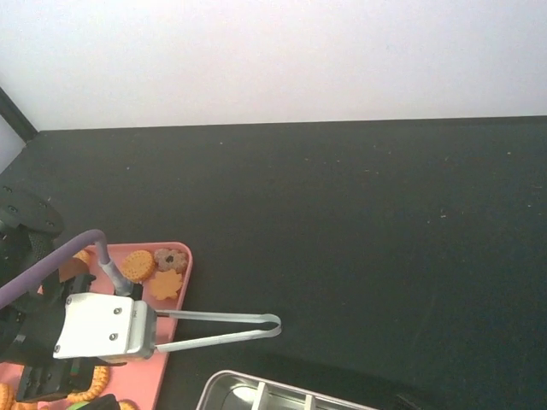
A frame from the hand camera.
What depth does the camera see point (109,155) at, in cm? about 68.5cm
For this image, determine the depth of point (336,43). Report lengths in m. about 0.527m
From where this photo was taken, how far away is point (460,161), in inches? about 19.5in
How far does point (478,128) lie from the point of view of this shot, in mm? about 528mm
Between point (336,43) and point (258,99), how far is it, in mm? about 163mm
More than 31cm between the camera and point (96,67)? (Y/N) Y
